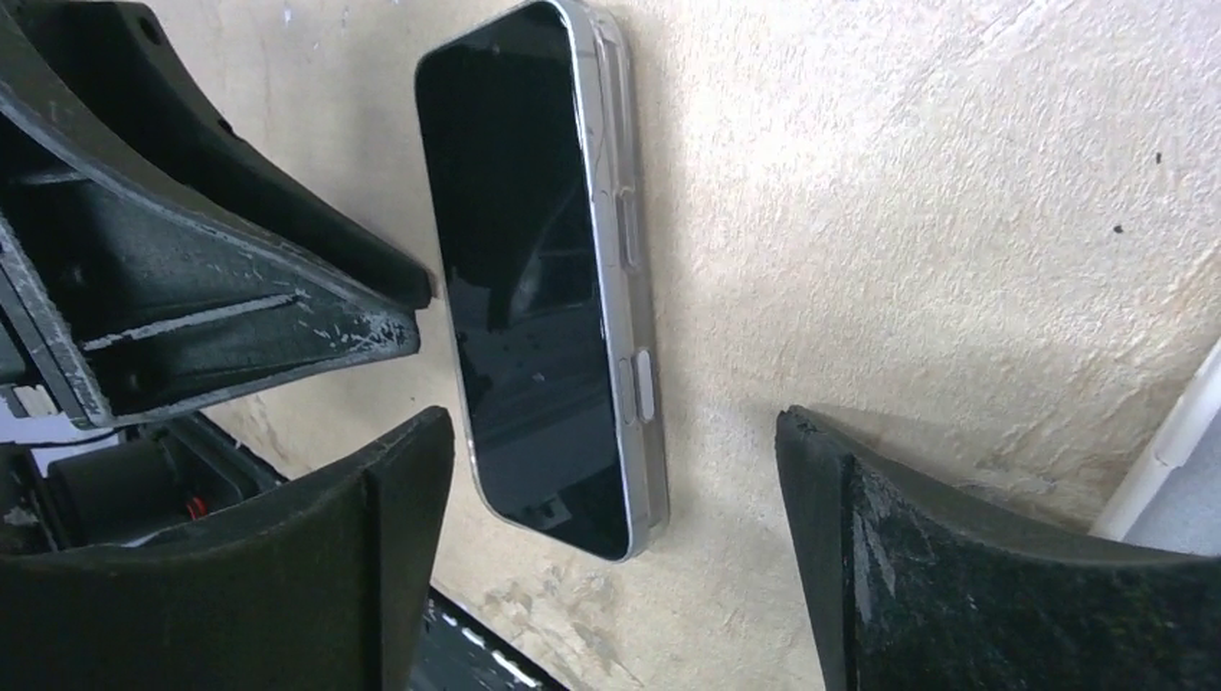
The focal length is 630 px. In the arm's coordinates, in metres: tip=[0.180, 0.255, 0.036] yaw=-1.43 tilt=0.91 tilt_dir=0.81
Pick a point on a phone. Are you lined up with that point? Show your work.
Phone: pixel (523, 87)
Spot straight below the gripper: (677, 394)
Gap right in the image ≈ -0.034 m
Gap up in the image ≈ 0.080 m
Image right, in the arm's axes = (cos(yaw), sin(yaw)) = (cos(-1.43), sin(-1.43)) = (0.140, -0.990)
Image up, in the arm's axes = (-sin(yaw), cos(yaw)) = (0.990, 0.140)
Move = gap right · image right + gap up · image up = -0.034 · (0.140, -0.990) + 0.080 · (0.990, 0.140) = (0.074, 0.045) m
Target = tip + move = (0.180, 0.255) + (0.074, 0.045) = (0.254, 0.300) m
Distance to move = √(0.074² + 0.045²) = 0.087 m
Lined up (within 0.02 m)? 0.087 ≥ 0.02, so no
